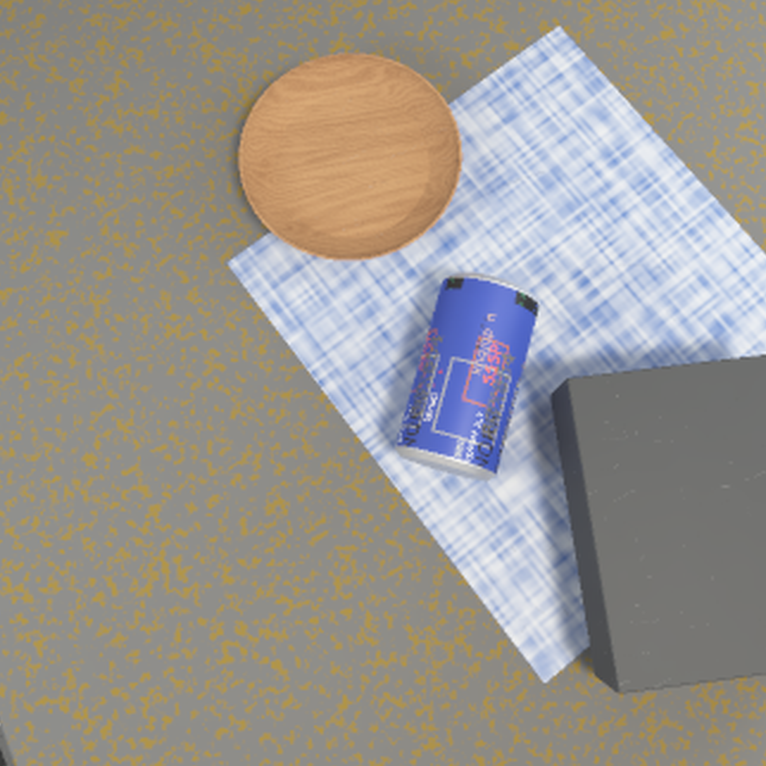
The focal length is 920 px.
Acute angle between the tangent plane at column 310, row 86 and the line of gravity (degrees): 54
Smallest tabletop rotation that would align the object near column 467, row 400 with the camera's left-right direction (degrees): 74
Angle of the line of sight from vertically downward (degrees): 9
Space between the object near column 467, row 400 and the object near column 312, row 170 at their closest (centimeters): 3.7
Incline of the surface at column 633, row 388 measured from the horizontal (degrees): 0
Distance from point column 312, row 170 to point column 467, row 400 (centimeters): 21.3
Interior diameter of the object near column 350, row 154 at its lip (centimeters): 15.2
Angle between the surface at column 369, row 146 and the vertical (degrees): 90
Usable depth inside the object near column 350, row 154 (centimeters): 1.8
